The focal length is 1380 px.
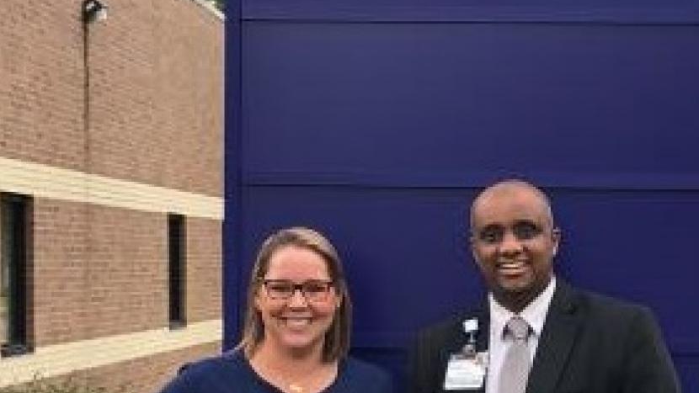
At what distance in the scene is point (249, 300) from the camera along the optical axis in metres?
3.05

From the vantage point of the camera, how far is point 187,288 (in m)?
17.3

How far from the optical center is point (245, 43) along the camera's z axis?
3.57 meters

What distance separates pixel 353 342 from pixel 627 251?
73 centimetres

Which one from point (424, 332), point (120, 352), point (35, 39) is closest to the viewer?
point (424, 332)

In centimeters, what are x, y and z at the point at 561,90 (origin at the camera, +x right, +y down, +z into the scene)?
(54, -27, 348)

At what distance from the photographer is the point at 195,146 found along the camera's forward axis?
676 inches

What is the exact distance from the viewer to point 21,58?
460 inches

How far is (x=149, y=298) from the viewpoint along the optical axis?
601 inches

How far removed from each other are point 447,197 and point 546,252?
2.04ft

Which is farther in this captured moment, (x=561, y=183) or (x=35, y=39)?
(x=35, y=39)

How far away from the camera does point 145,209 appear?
49.5ft

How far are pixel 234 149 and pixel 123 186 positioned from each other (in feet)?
36.1

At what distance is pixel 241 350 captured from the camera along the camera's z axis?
3.02m

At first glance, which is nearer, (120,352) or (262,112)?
(262,112)

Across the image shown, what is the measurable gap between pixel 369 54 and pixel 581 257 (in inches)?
29.4

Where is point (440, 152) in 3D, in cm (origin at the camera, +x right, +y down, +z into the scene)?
(23, -11, 352)

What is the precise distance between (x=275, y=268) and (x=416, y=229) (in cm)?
68

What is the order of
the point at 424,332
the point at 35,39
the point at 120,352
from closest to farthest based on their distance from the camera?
the point at 424,332 → the point at 35,39 → the point at 120,352

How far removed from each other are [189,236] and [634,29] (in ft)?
46.2

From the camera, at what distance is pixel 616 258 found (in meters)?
3.44

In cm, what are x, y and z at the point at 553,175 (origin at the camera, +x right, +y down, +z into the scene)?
(51, -5, 345)

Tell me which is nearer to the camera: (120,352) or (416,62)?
(416,62)
